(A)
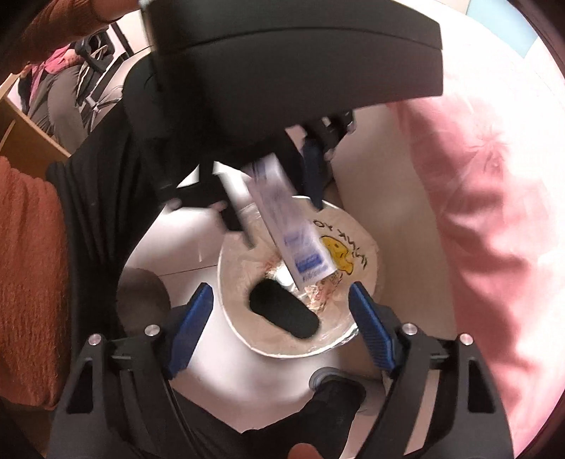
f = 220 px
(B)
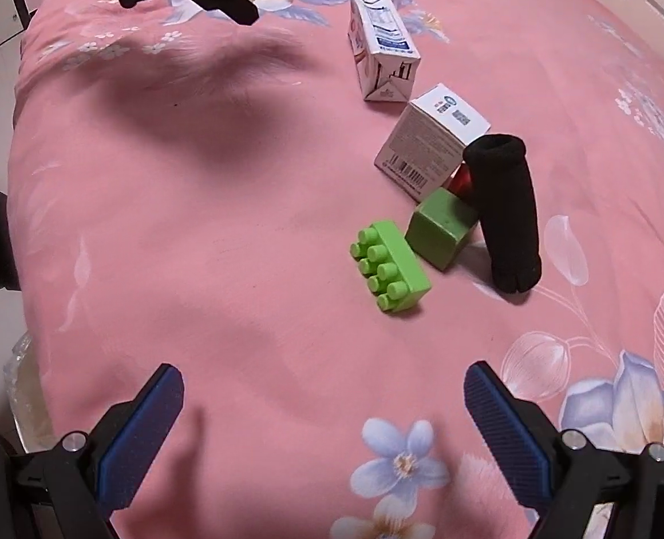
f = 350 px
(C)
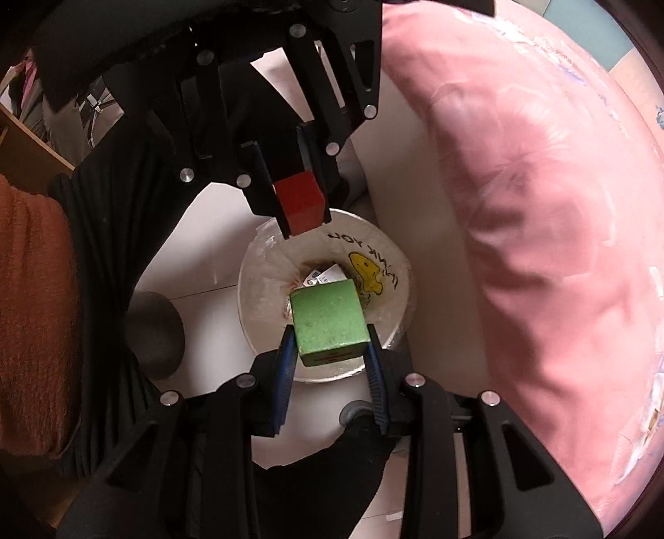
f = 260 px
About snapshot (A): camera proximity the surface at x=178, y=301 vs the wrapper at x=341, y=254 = The wrapper at x=341, y=254
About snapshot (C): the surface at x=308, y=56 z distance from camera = 7.7cm
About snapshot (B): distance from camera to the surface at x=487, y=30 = 35.3cm
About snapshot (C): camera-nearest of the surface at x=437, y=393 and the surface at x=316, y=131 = The surface at x=437, y=393
